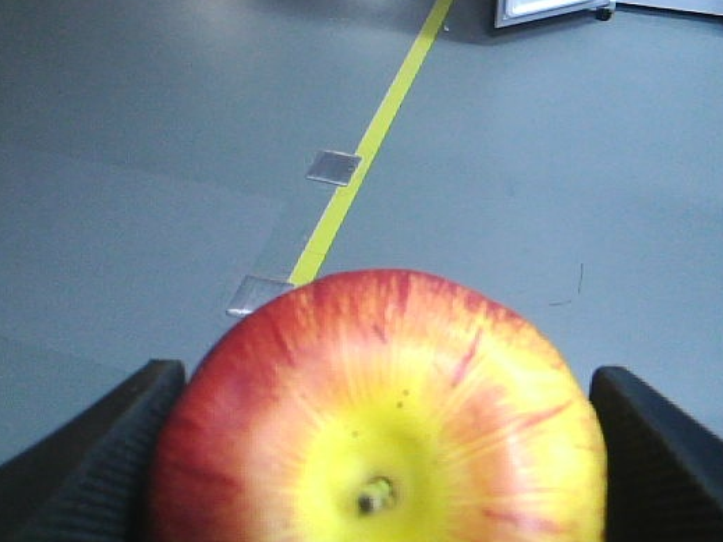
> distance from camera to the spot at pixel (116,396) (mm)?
116 millimeters
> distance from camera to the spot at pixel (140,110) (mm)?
2012 millimeters
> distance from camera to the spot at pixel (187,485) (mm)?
103 millimeters
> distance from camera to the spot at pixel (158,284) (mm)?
1589 millimeters
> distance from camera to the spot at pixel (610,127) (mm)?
1800 millimeters
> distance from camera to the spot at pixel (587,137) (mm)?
1784 millimeters
